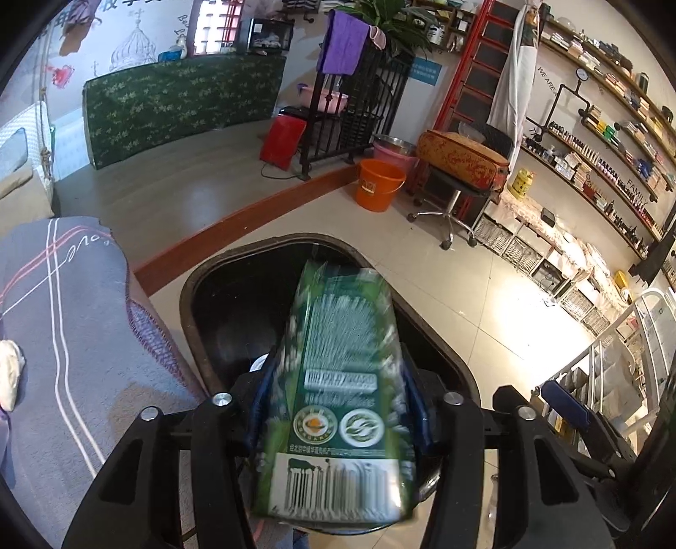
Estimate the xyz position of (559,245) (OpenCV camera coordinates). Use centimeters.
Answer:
(141.2, -25.3, 121.4)

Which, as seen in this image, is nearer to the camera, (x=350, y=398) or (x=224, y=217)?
(x=350, y=398)

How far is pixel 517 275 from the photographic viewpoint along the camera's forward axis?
1.492 metres

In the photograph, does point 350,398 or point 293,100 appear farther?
point 293,100

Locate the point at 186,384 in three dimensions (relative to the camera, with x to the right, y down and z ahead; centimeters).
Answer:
(-9.2, 6.0, 12.8)

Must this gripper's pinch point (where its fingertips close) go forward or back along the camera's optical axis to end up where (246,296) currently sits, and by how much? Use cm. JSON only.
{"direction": "forward", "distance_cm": 18.2}

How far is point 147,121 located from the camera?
123.2cm

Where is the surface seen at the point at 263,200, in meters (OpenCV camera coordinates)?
(-0.364, -0.404, 1.167)

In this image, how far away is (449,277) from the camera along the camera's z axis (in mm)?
1287

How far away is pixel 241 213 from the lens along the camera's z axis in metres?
1.086

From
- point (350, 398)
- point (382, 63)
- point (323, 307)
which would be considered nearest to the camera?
point (350, 398)

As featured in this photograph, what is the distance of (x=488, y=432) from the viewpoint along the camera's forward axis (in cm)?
6.3

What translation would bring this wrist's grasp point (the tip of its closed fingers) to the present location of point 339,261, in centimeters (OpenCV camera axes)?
(0.0, -6.3, 18.3)

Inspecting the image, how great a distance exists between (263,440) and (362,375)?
4.0cm

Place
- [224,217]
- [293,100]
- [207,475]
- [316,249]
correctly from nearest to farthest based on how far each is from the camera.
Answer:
[207,475] → [316,249] → [224,217] → [293,100]

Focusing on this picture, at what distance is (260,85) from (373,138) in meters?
1.264

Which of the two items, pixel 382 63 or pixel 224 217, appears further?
pixel 382 63

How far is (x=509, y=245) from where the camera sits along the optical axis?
4.937 ft

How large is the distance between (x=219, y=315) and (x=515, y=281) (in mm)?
1746

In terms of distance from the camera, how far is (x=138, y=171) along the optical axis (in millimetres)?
1175

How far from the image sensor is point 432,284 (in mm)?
1223

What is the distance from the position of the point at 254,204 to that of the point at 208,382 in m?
1.107

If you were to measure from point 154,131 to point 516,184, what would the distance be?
8.681ft

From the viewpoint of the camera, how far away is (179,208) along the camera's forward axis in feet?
3.304

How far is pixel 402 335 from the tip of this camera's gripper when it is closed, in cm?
15.6

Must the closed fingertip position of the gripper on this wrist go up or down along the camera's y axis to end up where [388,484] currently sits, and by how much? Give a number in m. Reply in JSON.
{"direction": "down", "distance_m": 0.021}

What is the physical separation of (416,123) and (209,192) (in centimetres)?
160.9
